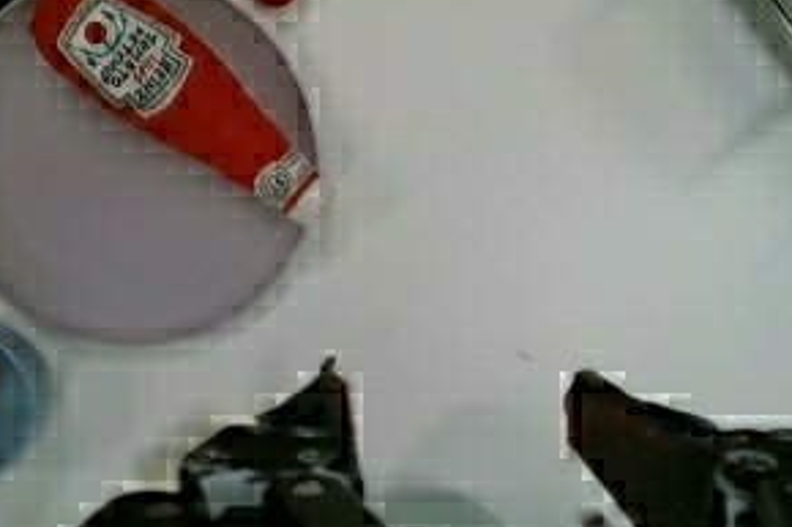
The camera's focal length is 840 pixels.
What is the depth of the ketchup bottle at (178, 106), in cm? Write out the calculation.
True size ≈ 6.5 cm
Endpoints: (156, 138), (215, 55)
Apparent size = sqrt((215 - 156)^2 + (138 - 55)^2) = 102 px
Distance from the camera = focal length * true size / apparent size = 840 * 6.5 / 102 = 53.5 cm
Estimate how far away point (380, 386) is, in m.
0.59
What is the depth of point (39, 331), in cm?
58.3
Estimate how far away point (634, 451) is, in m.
0.14
